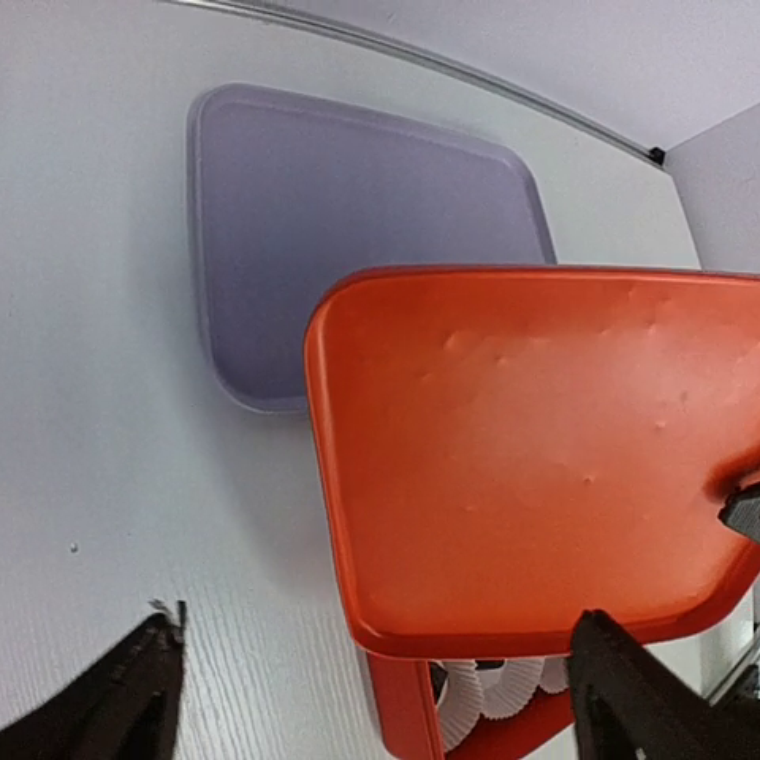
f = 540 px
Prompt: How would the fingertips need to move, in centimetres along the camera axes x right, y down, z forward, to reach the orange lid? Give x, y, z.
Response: 5.1, -3.3, 7.1

